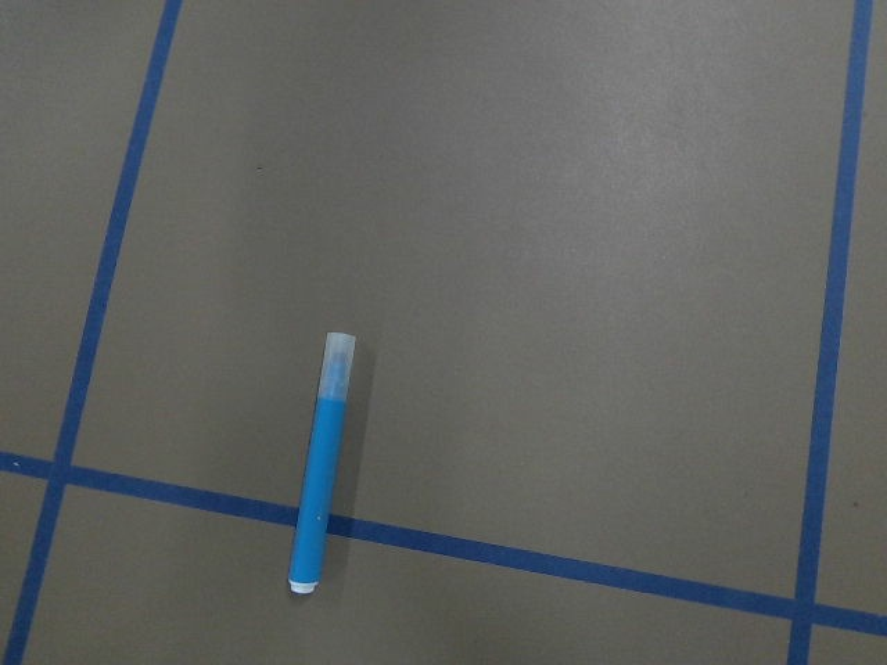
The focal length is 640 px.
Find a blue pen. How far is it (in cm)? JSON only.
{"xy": [320, 463], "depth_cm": 32.9}
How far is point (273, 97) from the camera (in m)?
0.375
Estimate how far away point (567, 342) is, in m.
0.346
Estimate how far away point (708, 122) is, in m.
0.362
